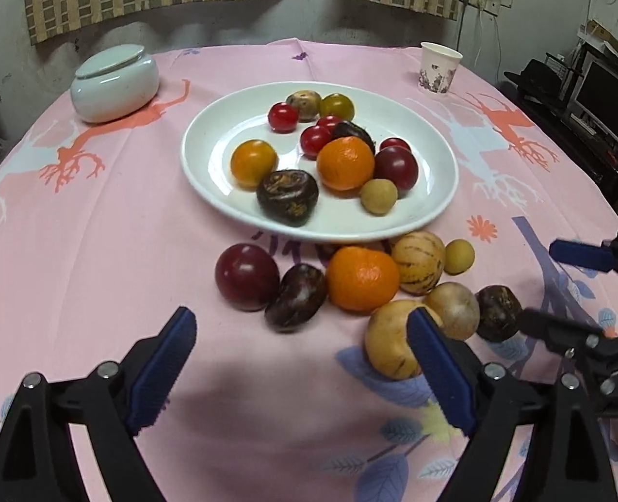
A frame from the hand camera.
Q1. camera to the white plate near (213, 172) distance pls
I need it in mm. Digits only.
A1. 244

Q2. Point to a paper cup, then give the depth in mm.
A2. (440, 67), 372 millimeters

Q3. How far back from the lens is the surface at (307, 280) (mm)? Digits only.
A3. 160

